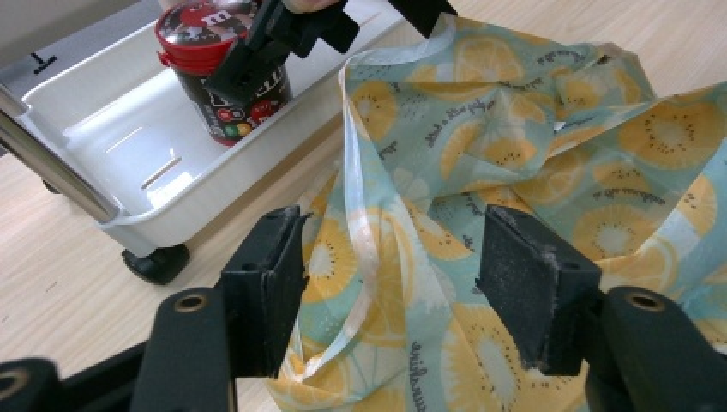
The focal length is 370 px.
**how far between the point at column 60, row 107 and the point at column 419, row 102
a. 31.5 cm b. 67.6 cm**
a.

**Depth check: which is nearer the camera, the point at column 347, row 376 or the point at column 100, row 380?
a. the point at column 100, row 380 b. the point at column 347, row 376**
a.

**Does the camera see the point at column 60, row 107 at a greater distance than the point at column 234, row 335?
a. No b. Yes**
b.

